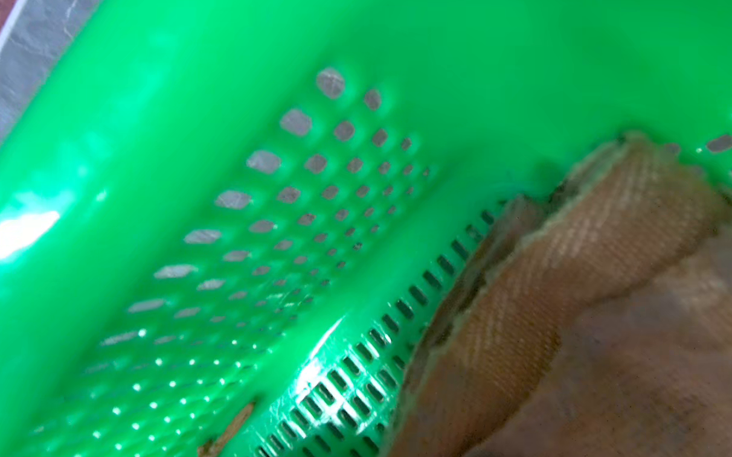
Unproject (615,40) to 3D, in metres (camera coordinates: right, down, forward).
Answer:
(0.047, -0.033, 0.076)

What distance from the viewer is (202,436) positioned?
0.143 m

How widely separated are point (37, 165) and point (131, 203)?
0.40 inches

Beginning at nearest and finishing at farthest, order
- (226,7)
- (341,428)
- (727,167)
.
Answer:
1. (226,7)
2. (727,167)
3. (341,428)

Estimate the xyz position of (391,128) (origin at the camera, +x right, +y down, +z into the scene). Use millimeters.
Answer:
(5, -18, 82)

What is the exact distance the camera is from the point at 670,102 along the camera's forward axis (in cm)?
8.0

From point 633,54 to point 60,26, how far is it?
0.194 meters

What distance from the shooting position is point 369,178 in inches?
3.63

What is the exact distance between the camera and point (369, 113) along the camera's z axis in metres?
0.074

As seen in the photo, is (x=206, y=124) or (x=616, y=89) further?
(x=616, y=89)

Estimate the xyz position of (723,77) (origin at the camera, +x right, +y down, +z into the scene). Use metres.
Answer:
(0.066, -0.026, 0.073)

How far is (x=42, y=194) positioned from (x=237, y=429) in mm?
119

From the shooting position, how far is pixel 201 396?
4.69 inches

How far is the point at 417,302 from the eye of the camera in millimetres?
129

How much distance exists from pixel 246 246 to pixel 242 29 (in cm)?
4.0

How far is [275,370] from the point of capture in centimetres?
14.0

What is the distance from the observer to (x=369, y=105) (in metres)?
0.072

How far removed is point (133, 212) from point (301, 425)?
0.108 m

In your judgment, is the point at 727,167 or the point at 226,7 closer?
the point at 226,7

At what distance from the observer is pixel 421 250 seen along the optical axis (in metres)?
0.127

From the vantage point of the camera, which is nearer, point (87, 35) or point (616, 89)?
point (87, 35)

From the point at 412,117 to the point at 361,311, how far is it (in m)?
0.069

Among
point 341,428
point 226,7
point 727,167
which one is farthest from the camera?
point 341,428
